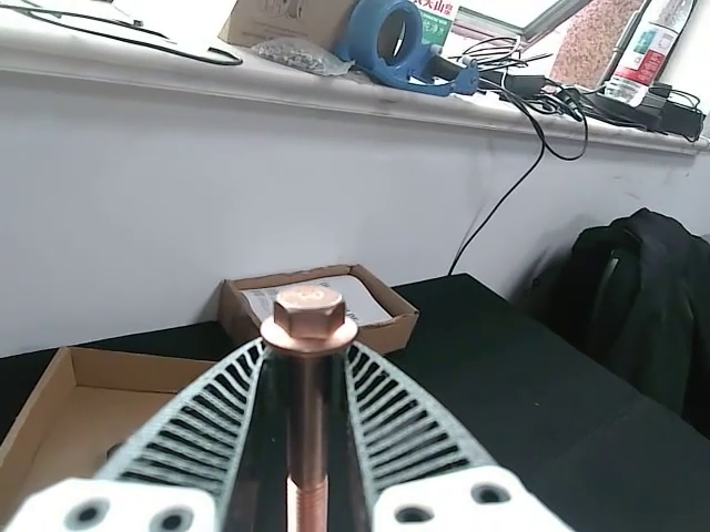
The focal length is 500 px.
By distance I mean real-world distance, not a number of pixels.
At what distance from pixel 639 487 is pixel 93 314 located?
0.573m

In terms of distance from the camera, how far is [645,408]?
2.208 feet

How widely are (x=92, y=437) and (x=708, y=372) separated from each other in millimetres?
982

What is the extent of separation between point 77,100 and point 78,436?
24.1 centimetres

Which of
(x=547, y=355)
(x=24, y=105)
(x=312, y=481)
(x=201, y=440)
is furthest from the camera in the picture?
(x=547, y=355)

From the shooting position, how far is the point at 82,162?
15.17 inches

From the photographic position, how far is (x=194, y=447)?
88 mm

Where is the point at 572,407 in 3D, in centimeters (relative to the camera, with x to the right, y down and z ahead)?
(28.3, 18.1, 62.5)

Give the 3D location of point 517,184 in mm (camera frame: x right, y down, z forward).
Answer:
(279, -122, 812)

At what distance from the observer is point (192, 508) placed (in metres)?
0.070

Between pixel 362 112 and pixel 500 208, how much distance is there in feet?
1.327

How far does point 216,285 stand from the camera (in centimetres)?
53.3

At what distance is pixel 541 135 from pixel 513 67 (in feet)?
0.364

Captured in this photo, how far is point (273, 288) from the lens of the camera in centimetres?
57.5

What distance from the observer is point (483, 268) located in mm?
895

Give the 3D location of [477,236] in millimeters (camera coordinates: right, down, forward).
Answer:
(218, -39, 823)

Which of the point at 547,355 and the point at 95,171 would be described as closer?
the point at 95,171

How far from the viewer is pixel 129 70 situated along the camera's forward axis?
357mm

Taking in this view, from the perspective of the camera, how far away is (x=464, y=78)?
1.861ft

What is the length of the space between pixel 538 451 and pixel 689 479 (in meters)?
0.194

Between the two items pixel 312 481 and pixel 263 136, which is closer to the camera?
pixel 312 481

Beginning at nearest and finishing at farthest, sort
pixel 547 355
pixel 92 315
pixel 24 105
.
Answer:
1. pixel 24 105
2. pixel 92 315
3. pixel 547 355
